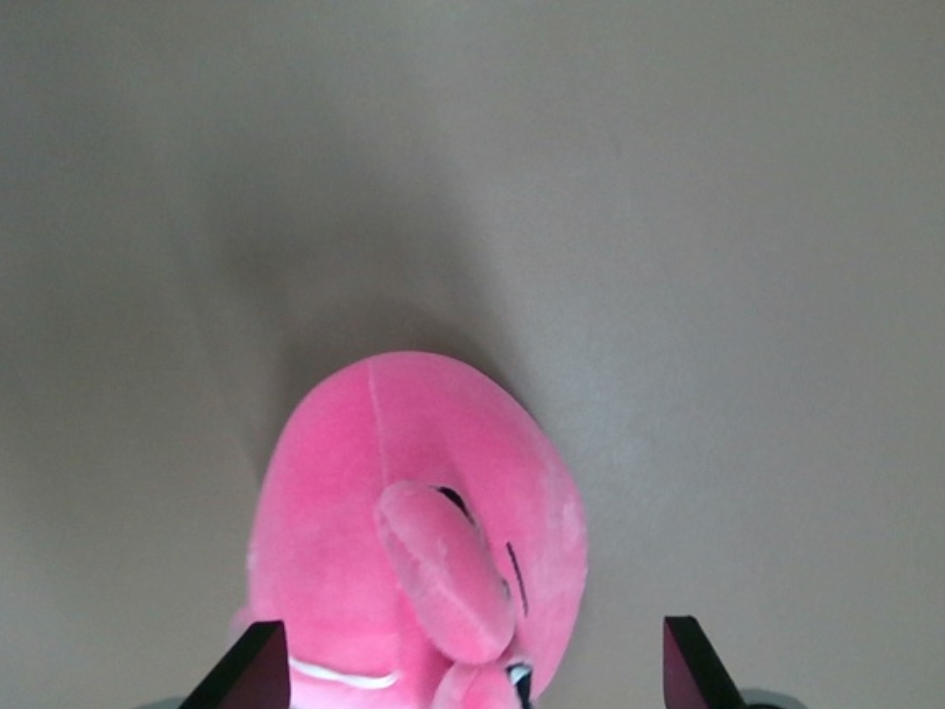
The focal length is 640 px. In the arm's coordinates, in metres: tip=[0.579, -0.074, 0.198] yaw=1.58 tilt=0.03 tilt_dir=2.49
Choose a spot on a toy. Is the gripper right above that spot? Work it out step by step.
Toy: pixel (408, 543)
Where the gripper would land: (480, 573)
Offset right in the picture ≈ -0.023 m
Offset up in the picture ≈ 0.009 m
Picture right, in the arm's axes = (cos(yaw), sin(yaw)) = (cos(1.58), sin(1.58)) = (-0.009, 1.000)
Picture up, in the arm's axes = (-sin(yaw), cos(yaw)) = (-1.000, -0.009)
Move = offset right × picture right + offset up × picture up = -0.023 × (-0.009, 1.000) + 0.009 × (-1.000, -0.009) = (-0.009, -0.023) m
Target = tip + move = (0.579, -0.074) + (-0.009, -0.023) = (0.570, -0.097) m
Distance to move = √((-0.009)² + (-0.023)²) = 0.025 m
Lined up (within 0.02 m)? 0.025 ≥ 0.02, so no
